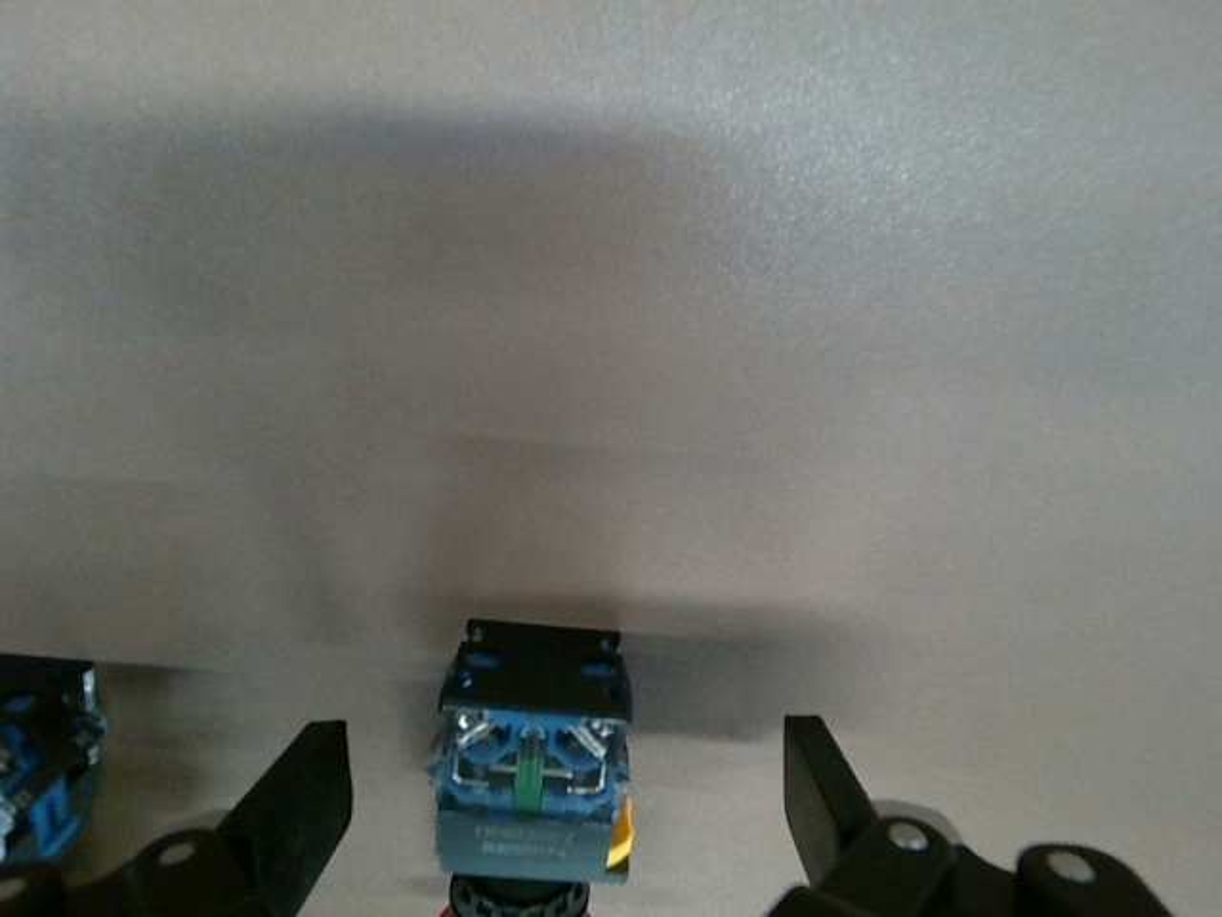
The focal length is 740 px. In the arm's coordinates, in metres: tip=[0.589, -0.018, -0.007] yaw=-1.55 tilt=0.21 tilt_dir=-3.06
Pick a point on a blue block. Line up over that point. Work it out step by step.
Blue block: at (39, 765)
Going straight down, the gripper lands at: (566, 730)
Error right in the picture ≈ -0.100 m
Error up in the picture ≈ 0.009 m, ignoring height (the point only appears below the landing spot because of the viewpoint)
Picture right, in the arm's axes = (cos(yaw), sin(yaw)) = (cos(-1.55), sin(-1.55)) = (0.021, -1.000)
Picture up, in the arm's axes = (-sin(yaw), cos(yaw)) = (1.000, 0.021)
Move = error right * picture right + error up * picture up = -0.100 * (0.021, -1.000) + 0.009 * (1.000, 0.021) = (0.007, 0.100) m
Goal = tip + move = (0.589, -0.018) + (0.007, 0.100) = (0.596, 0.082) m
Distance to move = sqrt(0.007^2 + 0.100^2) = 0.100 m
Lined up before the move (within 0.02 m)? 0.100 >= 0.02, so no
